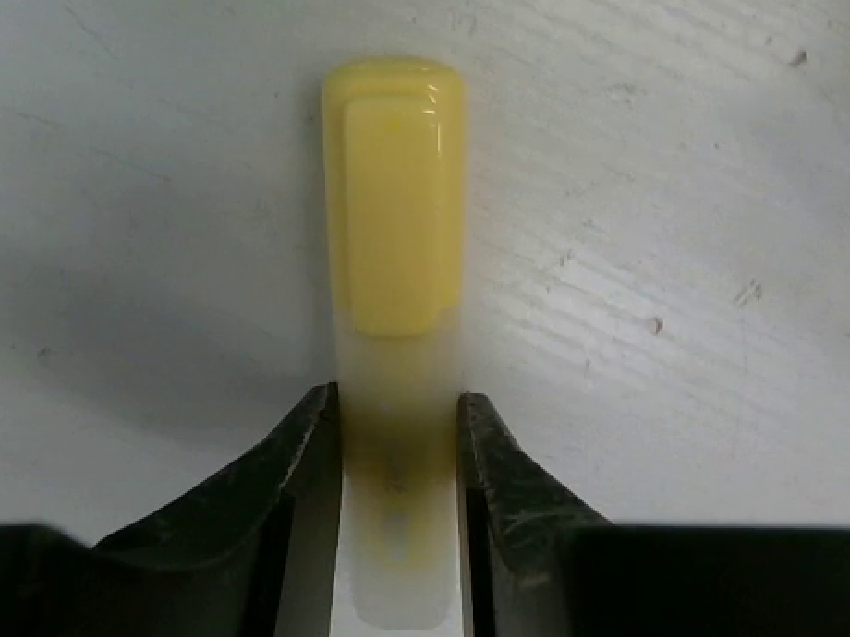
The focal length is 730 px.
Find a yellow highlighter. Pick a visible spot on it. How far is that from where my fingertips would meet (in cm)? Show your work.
Where the fingertips would meet: at (403, 408), depth ≈ 14.9 cm
Yellow highlighter: at (392, 108), depth ≈ 11.7 cm
Forward = object depth − fingertip depth = 11.7 − 14.9 = -3.2 cm
Right of the fingertips ≈ -0.1 cm
Down from the fingertips ≈ -5.2 cm
Total distance = √(forward² + right² + down²) = √((-3.2)² + (-0.1)² + (-5.2)²) = 6.1 cm
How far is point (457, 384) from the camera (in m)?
0.148
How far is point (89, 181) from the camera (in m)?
0.134
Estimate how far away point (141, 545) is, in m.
0.072
